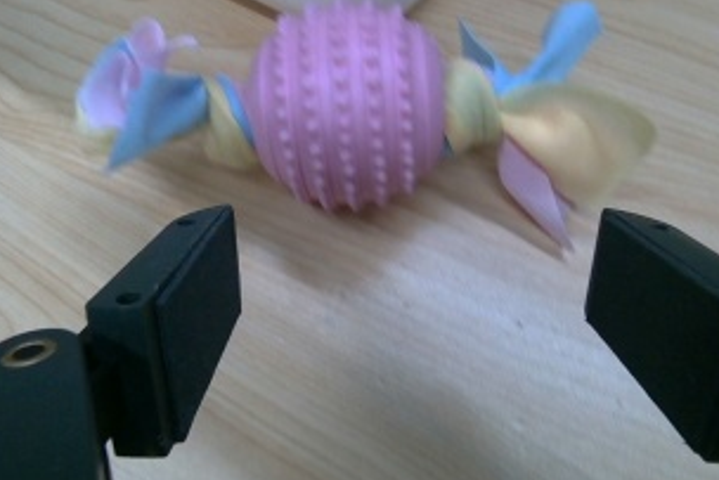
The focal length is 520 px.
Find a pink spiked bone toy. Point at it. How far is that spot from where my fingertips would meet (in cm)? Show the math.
Where the fingertips would meet: at (411, 252), depth ≈ 11.2 cm
Pink spiked bone toy: at (351, 109), depth ≈ 12.1 cm
Ahead = object depth - fingertip depth = 12.1 - 11.2 = 0.9 cm
Right of the fingertips ≈ -1.3 cm
Down from the fingertips ≈ -3.3 cm
Straight-line distance = sqrt(ahead^2 + right^2 + down^2) = sqrt(0.9^2 + (-1.3)^2 + (-3.3)^2) = 3.7 cm
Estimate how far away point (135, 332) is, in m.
0.065
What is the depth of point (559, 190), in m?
0.154
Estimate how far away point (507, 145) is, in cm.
15.0
